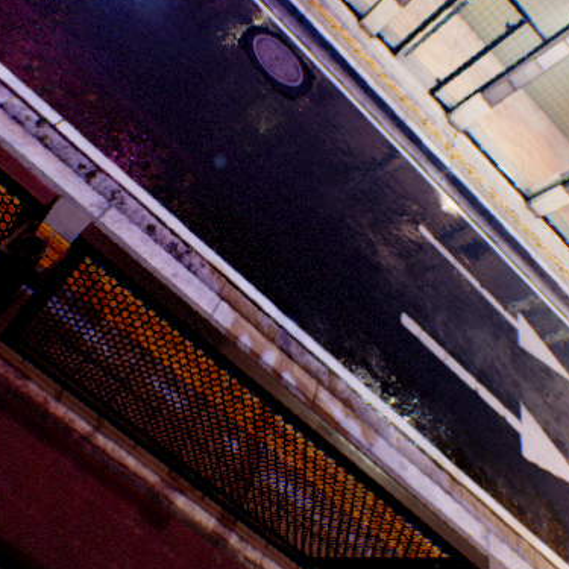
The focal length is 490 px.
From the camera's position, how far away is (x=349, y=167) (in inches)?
306

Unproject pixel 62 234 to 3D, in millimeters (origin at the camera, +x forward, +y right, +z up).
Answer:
(3952, -1876, 439)

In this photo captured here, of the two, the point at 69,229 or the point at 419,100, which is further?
the point at 419,100

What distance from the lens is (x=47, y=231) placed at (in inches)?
152

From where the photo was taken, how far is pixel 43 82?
4.60 metres

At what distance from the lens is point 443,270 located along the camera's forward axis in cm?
837

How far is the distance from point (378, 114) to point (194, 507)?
7.73 m

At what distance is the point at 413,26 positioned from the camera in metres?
12.3

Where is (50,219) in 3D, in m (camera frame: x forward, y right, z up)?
(3.93, -1.98, 0.57)

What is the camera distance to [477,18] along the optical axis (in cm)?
1556

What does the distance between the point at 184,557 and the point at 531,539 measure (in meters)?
5.92

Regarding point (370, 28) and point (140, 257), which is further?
point (370, 28)

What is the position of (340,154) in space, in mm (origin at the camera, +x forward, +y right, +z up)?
(7766, 896, 2158)

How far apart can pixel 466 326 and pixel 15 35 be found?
7386 mm

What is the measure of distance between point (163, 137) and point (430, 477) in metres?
5.04

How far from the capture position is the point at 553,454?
323 inches

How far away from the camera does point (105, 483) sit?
2562mm

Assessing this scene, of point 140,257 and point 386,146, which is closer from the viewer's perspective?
point 140,257

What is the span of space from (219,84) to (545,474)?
7408 mm

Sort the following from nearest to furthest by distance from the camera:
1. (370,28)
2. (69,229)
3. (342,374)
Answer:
(69,229) < (342,374) < (370,28)

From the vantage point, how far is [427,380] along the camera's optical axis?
6.85 meters

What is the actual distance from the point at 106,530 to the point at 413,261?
249 inches

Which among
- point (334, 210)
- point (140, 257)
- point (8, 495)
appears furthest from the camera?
point (334, 210)
